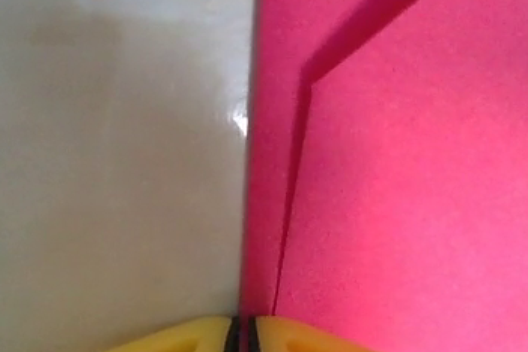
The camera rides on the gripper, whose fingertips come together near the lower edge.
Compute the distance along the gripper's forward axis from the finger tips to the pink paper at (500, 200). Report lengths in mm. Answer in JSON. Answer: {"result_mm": 15}
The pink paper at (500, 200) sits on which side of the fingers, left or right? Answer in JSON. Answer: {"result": "right"}
